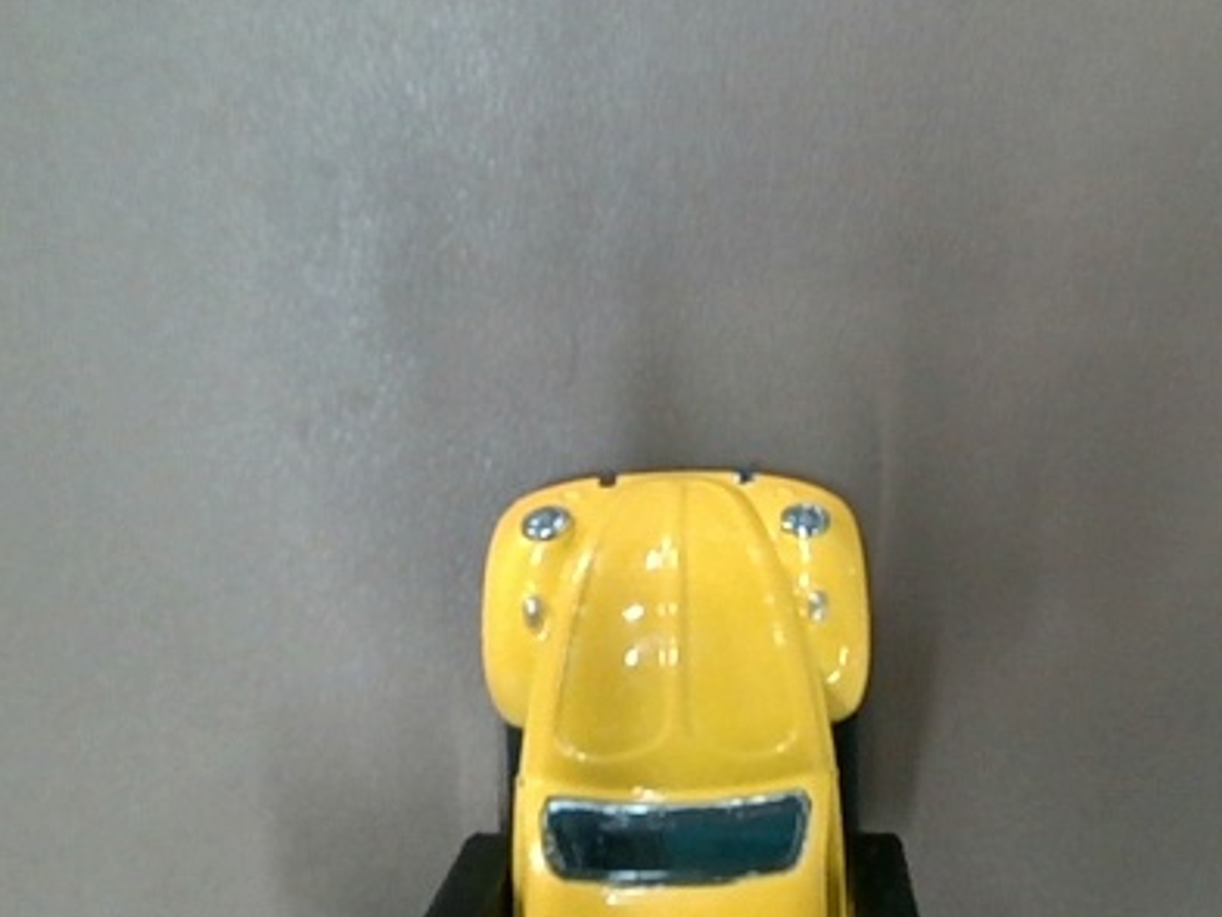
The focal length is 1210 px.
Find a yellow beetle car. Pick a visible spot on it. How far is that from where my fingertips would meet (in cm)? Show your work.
Where the fingertips would meet: pixel (680, 898), depth: about 16.4 cm
Yellow beetle car: pixel (673, 613), depth: about 13.9 cm
Ahead = object depth - fingertip depth = 13.9 - 16.4 = -2.5 cm
Right of the fingertips: about 0.1 cm
Down from the fingertips: about -4.2 cm
Total distance = sqrt(ahead^2 + right^2 + down^2) = sqrt((-2.5)^2 + 0.1^2 + (-4.2)^2) = 4.9 cm
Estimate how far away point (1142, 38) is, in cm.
15.6
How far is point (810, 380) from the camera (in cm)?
15.8
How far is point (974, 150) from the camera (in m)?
0.156
